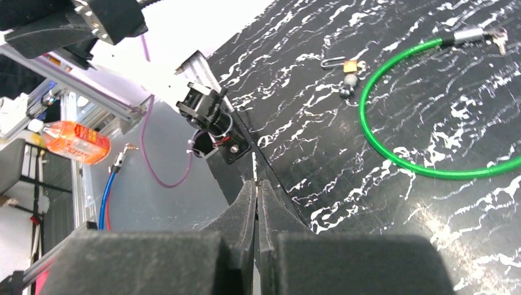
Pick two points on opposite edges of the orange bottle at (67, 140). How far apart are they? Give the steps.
True size ≈ 10.2 cm
Edge pixels: (62, 155), (75, 122)
Apparent size = √((75 − 62)² + (155 − 122)²) = 35 px
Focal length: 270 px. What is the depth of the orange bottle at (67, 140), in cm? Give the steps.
Depth = focal length × true size ÷ apparent size = 270 × 10.2 ÷ 35 = 78.7 cm
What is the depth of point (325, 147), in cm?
52.2
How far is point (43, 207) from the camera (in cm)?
224.6
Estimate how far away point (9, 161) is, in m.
1.906
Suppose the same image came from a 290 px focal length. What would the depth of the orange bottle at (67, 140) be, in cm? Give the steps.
Depth = focal length × true size ÷ apparent size = 290 × 10.2 ÷ 35 = 84.5 cm
